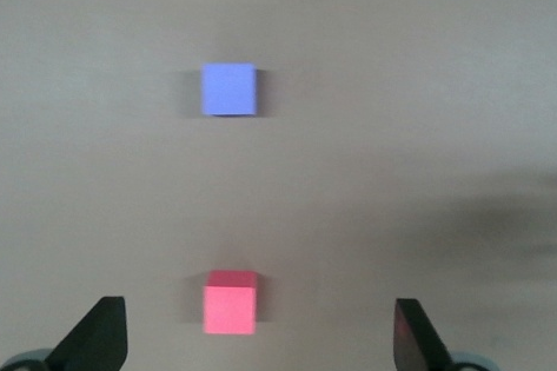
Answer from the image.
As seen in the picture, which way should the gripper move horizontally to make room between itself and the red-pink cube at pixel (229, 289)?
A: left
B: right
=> B: right
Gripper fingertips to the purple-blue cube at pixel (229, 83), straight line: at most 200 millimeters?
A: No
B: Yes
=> A: No
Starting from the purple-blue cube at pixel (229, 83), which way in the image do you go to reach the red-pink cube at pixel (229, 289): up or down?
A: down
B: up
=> A: down
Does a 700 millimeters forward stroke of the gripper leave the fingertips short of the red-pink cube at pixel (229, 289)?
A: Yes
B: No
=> B: No
